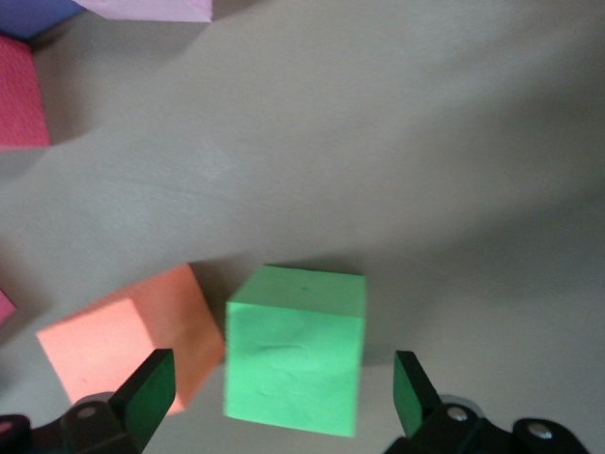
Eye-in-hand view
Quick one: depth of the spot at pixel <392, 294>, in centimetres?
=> Estimated at 21.5 centimetres.
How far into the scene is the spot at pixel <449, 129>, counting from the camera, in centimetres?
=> Roughly 19.3 centimetres from the viewpoint.
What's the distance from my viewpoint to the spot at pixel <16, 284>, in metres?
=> Depth: 0.258 metres.
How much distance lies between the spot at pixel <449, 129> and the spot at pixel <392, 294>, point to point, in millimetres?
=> Looks like 95 millimetres.
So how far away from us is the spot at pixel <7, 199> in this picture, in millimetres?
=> Close to 247 millimetres.
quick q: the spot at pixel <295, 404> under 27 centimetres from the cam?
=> Yes
